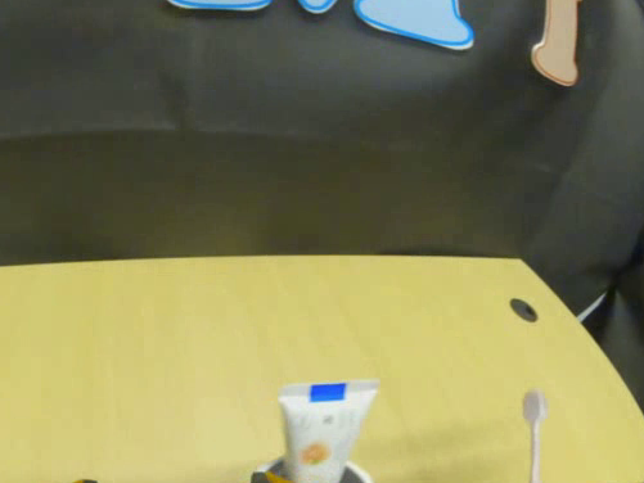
(1) Tell me the distance from the viewpoint to the point at column 494, row 369. In centimetres, please. Digits only.
Solution: 50.0
(2) For the point at column 348, row 165 and the point at column 279, row 94, whose distance to the camera is larger?
Solution: point at column 348, row 165
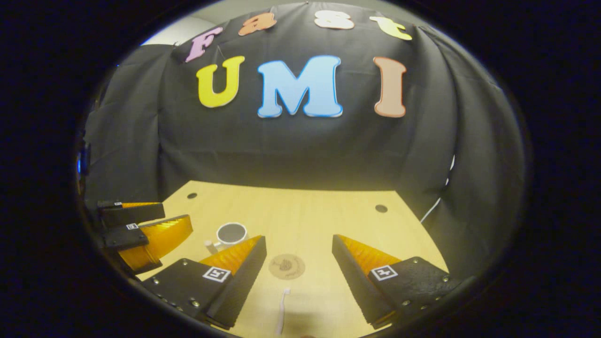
(3) Tell me the distance from the viewpoint to the desk near column 305, row 211. In centimetres, please. Digits only.
Solution: 53.3
(4) For the coaster near column 287, row 266 and the point at column 326, row 217, whose distance to the camera is larger?
Solution: point at column 326, row 217
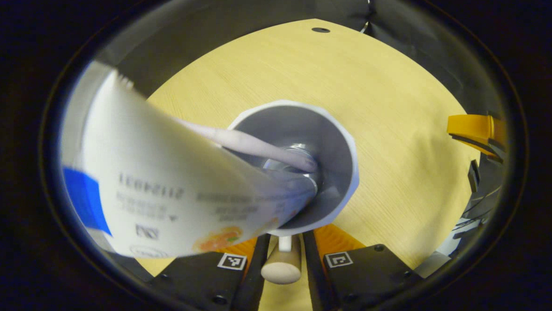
(5) Tell me the distance from the viewpoint to the point at column 373, row 87. In centimetres, please. Digits only.
Solution: 20.8
(6) For the point at column 378, row 124 and the point at column 318, row 128, whose distance to the camera is larger?
Solution: point at column 378, row 124
